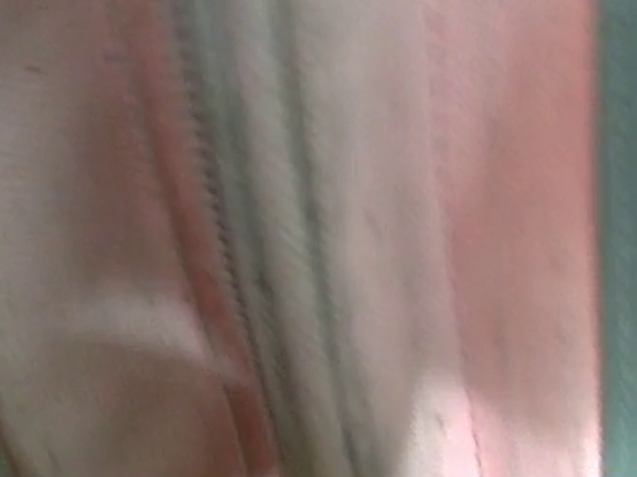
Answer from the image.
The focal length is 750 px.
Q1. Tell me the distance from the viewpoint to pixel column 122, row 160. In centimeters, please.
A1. 7.8cm.

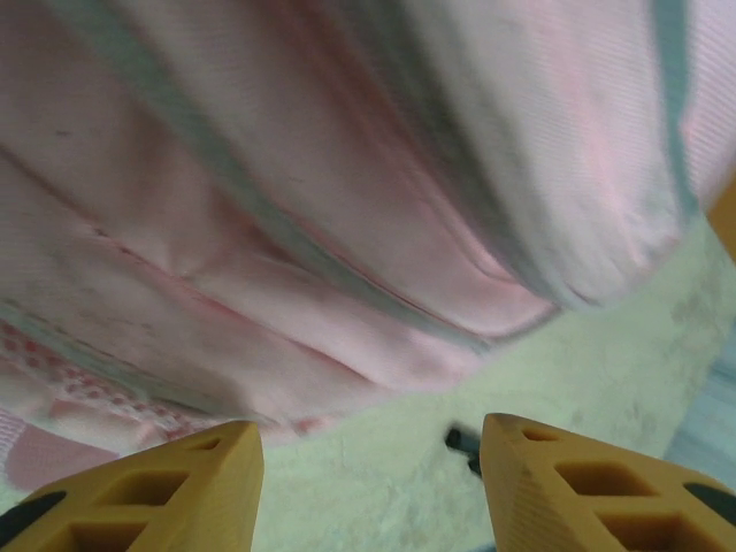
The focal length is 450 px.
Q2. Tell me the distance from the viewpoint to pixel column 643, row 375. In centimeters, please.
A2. 45.0cm.

